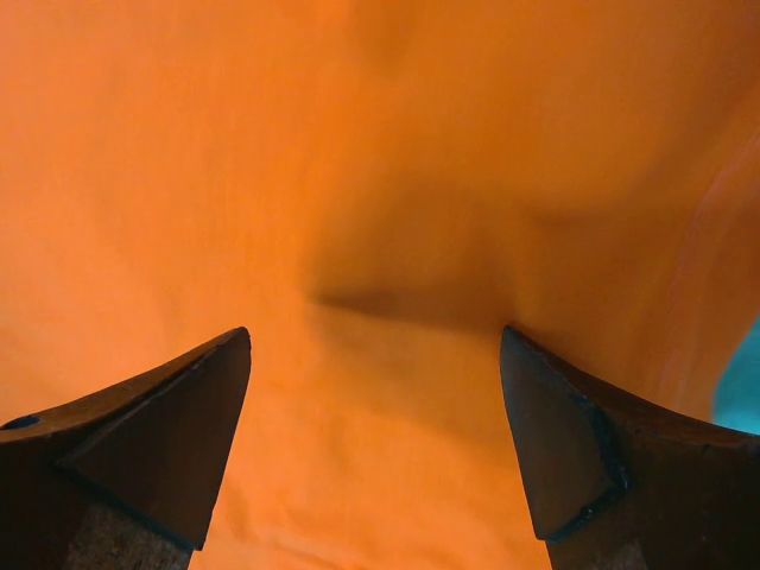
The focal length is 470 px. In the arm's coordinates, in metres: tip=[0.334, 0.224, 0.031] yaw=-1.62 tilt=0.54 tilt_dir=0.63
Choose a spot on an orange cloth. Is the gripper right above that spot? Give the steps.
Orange cloth: pixel (373, 183)
Spot straight below the gripper: (393, 314)
Gap right in the image ≈ -0.005 m
Gap up in the image ≈ 0.046 m
Image right, in the arm's axes = (cos(yaw), sin(yaw)) = (cos(-1.62), sin(-1.62)) = (-0.049, -0.999)
Image up, in the arm's axes = (-sin(yaw), cos(yaw)) = (0.999, -0.049)
Move = gap right × image right + gap up × image up = -0.005 × (-0.049, -0.999) + 0.046 × (0.999, -0.049) = (0.046, 0.003) m
New position = tip + move = (0.334, 0.224) + (0.046, 0.003) = (0.380, 0.227) m
Distance to move = √(0.046² + 0.003²) = 0.046 m
Lined up (within 0.02 m)? 0.046 ≥ 0.02, so no
